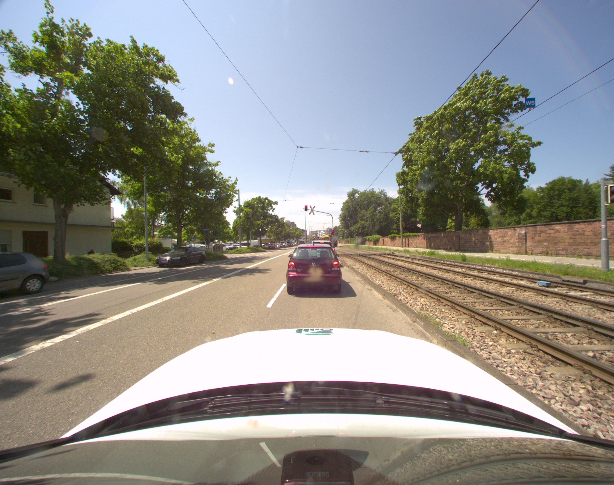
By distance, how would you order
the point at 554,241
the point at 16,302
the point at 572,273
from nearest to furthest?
the point at 16,302, the point at 572,273, the point at 554,241

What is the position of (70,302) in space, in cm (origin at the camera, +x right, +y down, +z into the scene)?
(-662, 165, 656)

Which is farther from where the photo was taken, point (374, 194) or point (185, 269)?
point (374, 194)

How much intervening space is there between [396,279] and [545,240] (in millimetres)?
12856

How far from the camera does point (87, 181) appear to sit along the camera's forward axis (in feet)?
38.0

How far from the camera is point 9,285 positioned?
7.58 metres

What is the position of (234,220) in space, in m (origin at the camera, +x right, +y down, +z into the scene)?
(-15.76, -4.83, 50.48)

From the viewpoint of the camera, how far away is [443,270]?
36.9 feet

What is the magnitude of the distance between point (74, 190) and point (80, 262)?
12.1ft

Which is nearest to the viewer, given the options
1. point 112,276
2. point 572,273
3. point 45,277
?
point 572,273

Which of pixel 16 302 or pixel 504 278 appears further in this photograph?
pixel 504 278

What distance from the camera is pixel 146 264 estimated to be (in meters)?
16.7

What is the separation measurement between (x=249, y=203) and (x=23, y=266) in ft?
117

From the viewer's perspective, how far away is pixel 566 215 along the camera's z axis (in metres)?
55.1

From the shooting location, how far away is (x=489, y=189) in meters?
22.1

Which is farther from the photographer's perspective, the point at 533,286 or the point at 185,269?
the point at 185,269

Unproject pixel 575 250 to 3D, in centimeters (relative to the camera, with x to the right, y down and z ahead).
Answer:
(1503, 43, 1262)

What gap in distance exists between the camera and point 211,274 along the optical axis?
11.4 metres

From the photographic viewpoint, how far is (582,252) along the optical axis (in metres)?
12.3

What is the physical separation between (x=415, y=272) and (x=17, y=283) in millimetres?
14973

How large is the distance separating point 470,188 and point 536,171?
6.31m

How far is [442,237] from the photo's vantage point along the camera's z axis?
86.3 ft

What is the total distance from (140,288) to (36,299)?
110 inches
